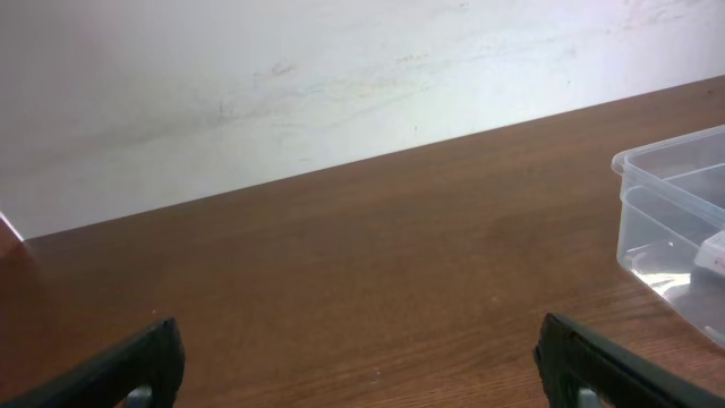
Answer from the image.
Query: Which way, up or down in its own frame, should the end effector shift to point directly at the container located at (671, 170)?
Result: You'd move down.
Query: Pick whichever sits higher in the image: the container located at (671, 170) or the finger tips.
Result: The container located at (671, 170) is higher in the image.
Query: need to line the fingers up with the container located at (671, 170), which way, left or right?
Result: My answer: right.
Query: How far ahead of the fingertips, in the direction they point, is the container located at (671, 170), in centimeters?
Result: Roughly 20.4 centimeters.
